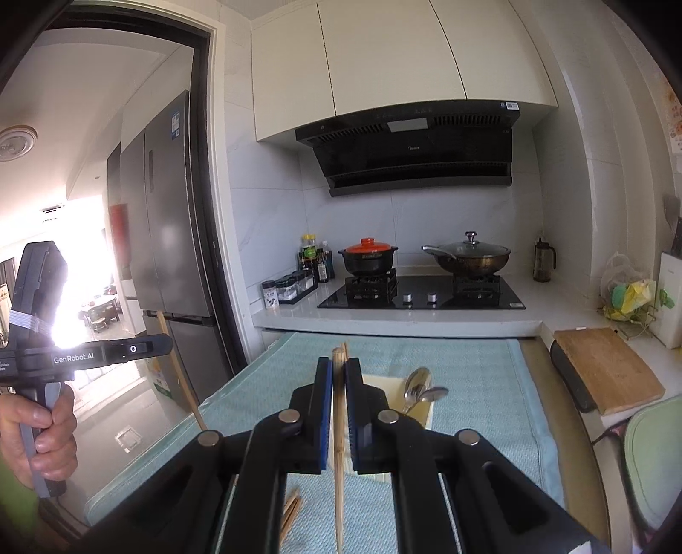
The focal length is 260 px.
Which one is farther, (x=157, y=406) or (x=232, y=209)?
(x=157, y=406)

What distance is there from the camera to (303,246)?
1.348 meters

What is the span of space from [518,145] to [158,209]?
175.7cm

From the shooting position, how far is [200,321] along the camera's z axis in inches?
42.25

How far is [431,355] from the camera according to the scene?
26.30 inches

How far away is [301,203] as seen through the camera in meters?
1.350

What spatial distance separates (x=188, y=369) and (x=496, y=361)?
144.8cm

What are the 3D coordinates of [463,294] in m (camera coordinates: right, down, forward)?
(0.465, -0.003, 0.885)

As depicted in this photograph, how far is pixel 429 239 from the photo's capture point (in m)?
1.210

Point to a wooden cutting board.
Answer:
(605, 368)

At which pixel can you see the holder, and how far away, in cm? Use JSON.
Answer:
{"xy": [420, 411], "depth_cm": 34.8}

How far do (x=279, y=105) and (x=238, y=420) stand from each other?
45.28 inches

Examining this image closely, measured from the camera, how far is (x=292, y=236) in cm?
128.2

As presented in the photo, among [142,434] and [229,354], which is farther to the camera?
[142,434]

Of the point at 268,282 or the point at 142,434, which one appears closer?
the point at 268,282

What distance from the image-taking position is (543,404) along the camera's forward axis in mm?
385

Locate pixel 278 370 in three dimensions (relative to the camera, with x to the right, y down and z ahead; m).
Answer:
(-0.162, 0.210, 0.702)

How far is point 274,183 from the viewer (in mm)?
1117

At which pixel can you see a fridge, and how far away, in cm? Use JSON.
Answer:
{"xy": [170, 238], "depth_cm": 100.4}

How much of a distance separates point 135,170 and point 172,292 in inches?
30.31
